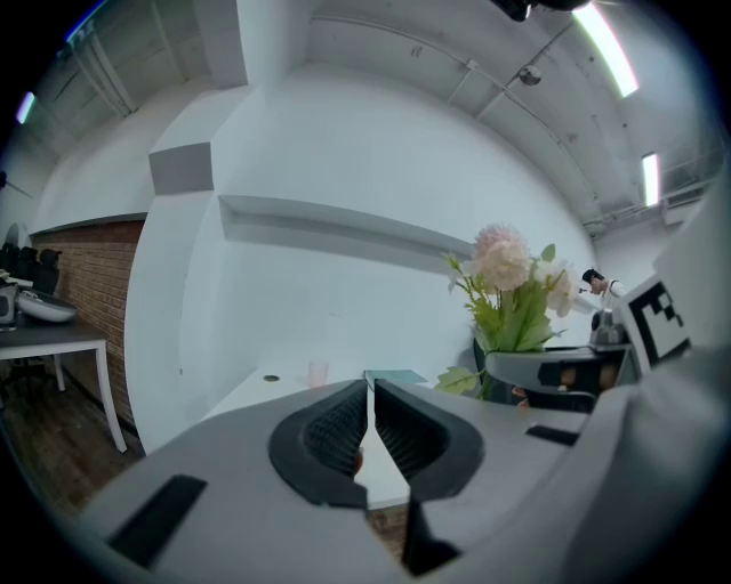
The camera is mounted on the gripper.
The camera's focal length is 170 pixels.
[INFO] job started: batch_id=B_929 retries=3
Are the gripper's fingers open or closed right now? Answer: The gripper looks closed or nearly closed, with its finger tips close together.
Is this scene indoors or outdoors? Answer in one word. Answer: Indoors
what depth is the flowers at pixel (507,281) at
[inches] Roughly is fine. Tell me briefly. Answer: Depth: 5 in.
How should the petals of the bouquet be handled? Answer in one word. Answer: Gently
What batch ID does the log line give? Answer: The batch ID is B_929.
